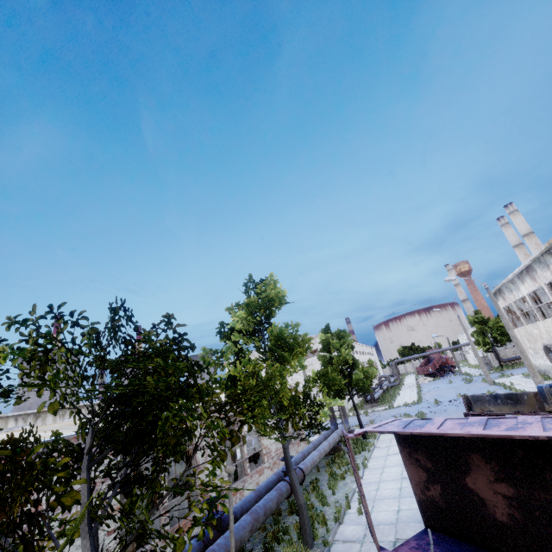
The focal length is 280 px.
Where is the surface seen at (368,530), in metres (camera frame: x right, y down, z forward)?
(3.12, 8.54, 9.28)

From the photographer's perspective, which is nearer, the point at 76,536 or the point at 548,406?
the point at 76,536

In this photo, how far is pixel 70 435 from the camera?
815 centimetres

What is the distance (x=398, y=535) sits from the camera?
8.52 metres

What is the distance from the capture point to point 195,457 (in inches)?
482

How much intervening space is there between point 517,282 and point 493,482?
2722 centimetres

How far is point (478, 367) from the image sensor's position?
57.6m

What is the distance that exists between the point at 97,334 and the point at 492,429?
8.20m

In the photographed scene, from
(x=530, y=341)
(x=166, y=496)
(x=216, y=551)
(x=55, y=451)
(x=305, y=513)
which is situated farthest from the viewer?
(x=530, y=341)

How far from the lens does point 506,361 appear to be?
1885 inches

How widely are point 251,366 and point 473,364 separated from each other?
264ft

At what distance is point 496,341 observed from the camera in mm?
45312

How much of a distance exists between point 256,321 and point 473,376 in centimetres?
4919

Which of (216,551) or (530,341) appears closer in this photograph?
(216,551)

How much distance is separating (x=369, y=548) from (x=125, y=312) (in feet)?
32.5

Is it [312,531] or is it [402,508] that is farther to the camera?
[402,508]

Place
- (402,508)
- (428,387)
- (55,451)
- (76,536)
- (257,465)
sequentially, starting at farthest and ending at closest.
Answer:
1. (428,387)
2. (257,465)
3. (402,508)
4. (55,451)
5. (76,536)

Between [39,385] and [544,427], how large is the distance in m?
8.76

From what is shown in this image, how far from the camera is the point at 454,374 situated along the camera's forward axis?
2164 inches

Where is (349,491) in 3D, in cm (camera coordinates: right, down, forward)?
(340, 991, 1271)

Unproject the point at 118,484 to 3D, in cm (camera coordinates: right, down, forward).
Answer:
(-289, 383, 507)

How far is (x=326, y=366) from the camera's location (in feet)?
78.0

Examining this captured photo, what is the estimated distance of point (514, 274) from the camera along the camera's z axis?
25.9 m
